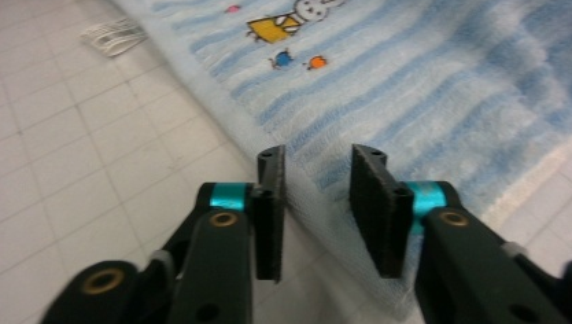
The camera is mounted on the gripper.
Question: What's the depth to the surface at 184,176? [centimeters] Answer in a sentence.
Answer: In camera coordinates, the surface at 184,176 has a depth of 11.6 centimeters.

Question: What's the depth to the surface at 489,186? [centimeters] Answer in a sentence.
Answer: In camera coordinates, the surface at 489,186 has a depth of 9.8 centimeters.

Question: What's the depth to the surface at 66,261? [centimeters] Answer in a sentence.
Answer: In camera coordinates, the surface at 66,261 has a depth of 10.2 centimeters.

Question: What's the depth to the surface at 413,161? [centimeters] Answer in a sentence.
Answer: In camera coordinates, the surface at 413,161 has a depth of 9.9 centimeters.

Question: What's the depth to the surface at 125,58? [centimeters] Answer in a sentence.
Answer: In camera coordinates, the surface at 125,58 has a depth of 14.9 centimeters.

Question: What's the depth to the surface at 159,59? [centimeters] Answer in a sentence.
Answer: In camera coordinates, the surface at 159,59 has a depth of 14.8 centimeters.

